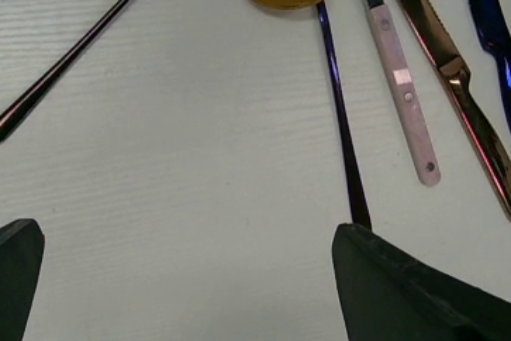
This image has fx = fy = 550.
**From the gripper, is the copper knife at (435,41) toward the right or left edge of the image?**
right

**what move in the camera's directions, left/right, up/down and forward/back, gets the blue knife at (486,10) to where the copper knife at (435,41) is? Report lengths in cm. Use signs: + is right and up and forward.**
[-3.5, -2.1, -0.4]

